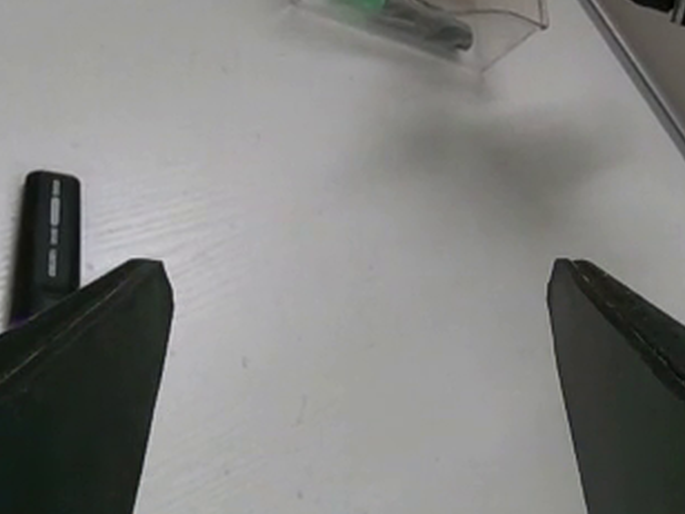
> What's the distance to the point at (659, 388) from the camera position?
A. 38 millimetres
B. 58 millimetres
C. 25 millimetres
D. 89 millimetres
D
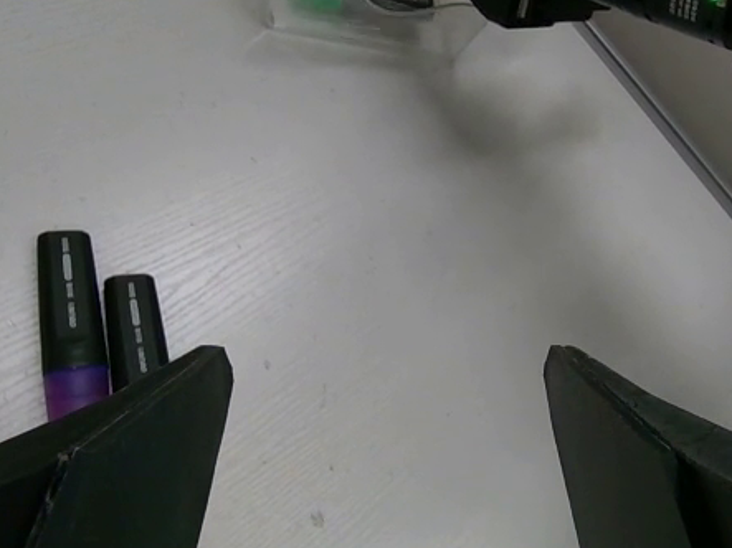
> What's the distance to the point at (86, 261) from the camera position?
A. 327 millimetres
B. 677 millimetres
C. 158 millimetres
A
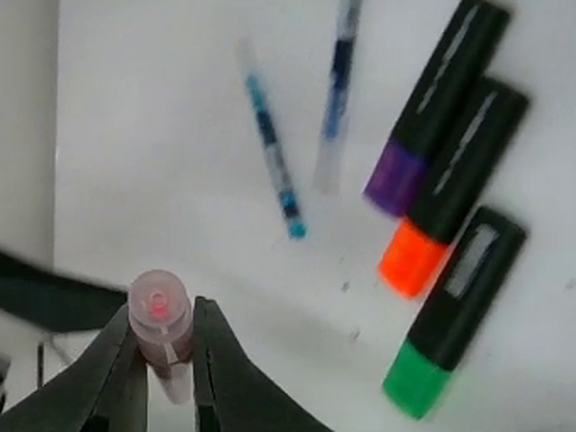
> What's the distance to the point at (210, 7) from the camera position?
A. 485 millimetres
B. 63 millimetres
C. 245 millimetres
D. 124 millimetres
A
